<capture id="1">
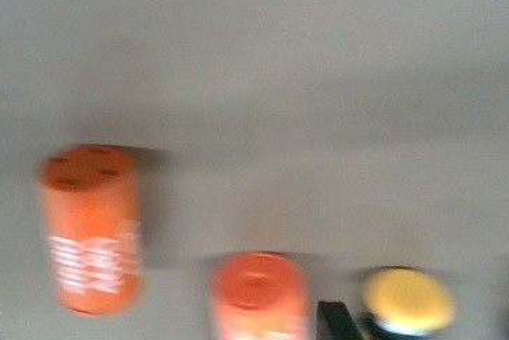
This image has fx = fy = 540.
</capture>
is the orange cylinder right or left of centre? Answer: left
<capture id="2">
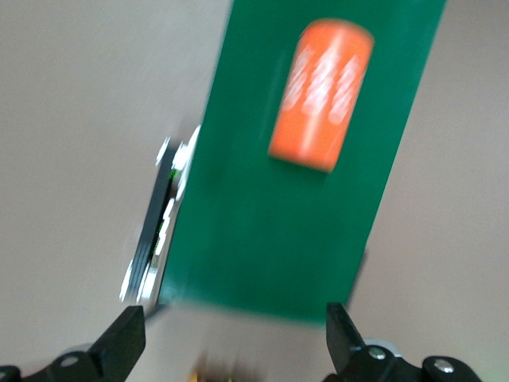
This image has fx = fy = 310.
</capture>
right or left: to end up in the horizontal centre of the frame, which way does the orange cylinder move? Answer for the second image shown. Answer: left
